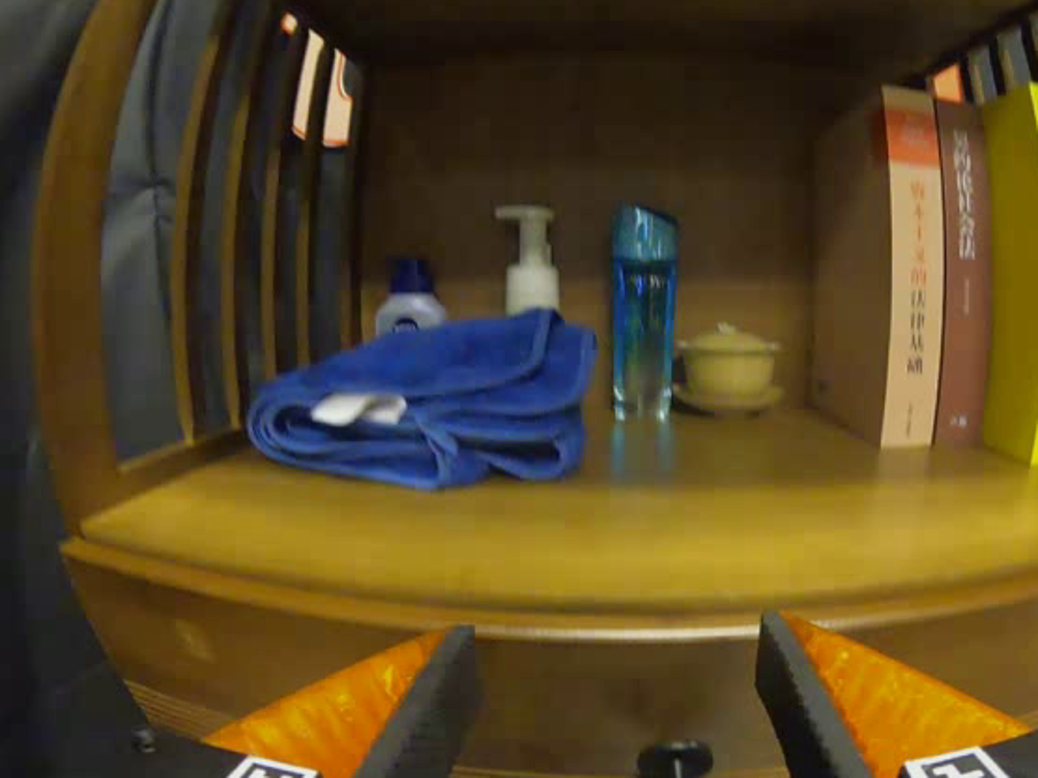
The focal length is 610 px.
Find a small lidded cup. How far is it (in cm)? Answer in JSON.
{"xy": [728, 365], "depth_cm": 46.9}
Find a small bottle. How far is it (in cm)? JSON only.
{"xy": [410, 296], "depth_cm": 50.6}
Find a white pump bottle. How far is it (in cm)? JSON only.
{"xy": [530, 259], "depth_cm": 50.9}
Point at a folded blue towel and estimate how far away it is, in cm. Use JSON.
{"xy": [436, 406], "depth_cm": 30.8}
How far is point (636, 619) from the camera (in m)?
0.186
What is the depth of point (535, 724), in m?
0.179
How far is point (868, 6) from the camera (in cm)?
36.7
